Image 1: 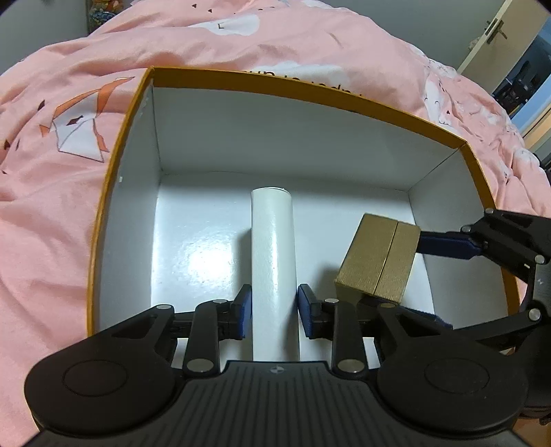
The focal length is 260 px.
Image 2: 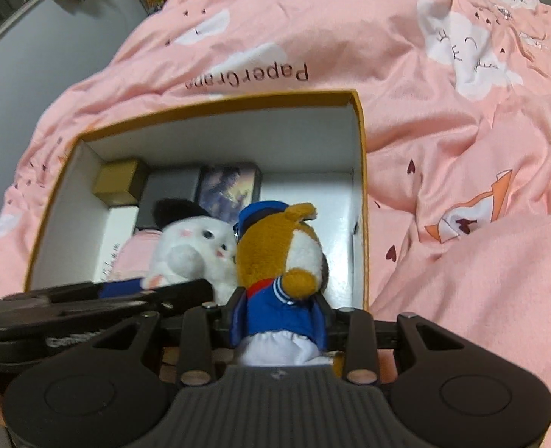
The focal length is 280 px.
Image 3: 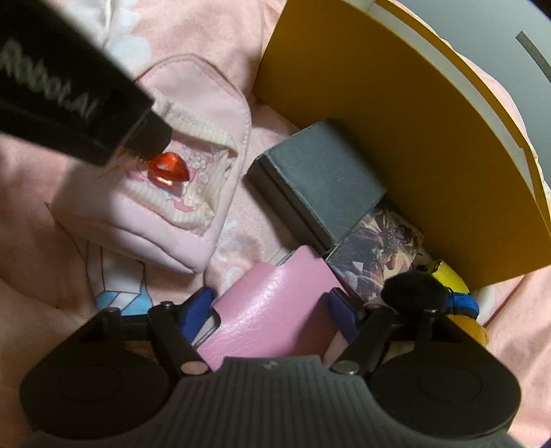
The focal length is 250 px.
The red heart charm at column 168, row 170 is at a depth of 10 cm.
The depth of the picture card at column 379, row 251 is 17 cm.
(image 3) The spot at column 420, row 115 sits 14 cm from the camera.
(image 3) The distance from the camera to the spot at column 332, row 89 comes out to 16 cm.
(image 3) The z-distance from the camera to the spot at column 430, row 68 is 11 cm.
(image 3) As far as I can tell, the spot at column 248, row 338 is 13 cm from the camera.
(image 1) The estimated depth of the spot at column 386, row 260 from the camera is 15 cm.
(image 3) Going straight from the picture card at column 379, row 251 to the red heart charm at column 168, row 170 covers 15 cm.
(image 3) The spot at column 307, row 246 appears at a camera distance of 16 cm.
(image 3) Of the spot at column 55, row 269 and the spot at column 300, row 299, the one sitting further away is the spot at column 300, row 299.
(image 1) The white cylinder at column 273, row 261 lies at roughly 15 cm from the camera.
